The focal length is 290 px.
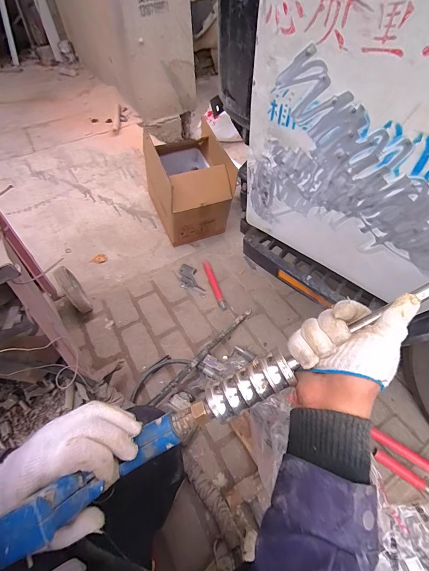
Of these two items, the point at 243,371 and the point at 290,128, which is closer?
the point at 243,371

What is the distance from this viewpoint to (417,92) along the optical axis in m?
0.301

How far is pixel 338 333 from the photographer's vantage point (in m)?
0.309

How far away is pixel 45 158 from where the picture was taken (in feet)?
4.790

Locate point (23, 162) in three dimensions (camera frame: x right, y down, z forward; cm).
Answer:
(-96.0, -61.9, 143.7)

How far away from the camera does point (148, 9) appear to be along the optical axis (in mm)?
1370

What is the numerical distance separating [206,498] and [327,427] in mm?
592

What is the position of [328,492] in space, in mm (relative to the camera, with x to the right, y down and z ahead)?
(96, 175, 242)

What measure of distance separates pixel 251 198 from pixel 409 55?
322 mm

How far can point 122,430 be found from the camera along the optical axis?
0.318 m

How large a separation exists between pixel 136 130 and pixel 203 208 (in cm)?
85.2

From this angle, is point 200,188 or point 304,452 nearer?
point 304,452

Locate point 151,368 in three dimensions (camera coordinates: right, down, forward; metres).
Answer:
(-0.201, 0.263, 0.907)

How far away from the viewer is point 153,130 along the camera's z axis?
1.694 meters

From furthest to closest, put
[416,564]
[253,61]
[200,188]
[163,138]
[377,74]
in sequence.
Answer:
[163,138], [200,188], [416,564], [253,61], [377,74]

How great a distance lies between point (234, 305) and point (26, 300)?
2.260 feet

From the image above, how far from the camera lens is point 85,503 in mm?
274

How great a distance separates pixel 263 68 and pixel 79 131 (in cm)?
155.1

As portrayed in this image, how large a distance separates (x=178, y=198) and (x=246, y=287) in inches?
16.86

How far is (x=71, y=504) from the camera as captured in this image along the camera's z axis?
0.260 metres

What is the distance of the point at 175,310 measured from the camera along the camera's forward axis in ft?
3.578

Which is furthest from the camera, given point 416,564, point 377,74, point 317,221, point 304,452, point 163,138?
point 163,138

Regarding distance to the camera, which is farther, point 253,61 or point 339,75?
point 253,61
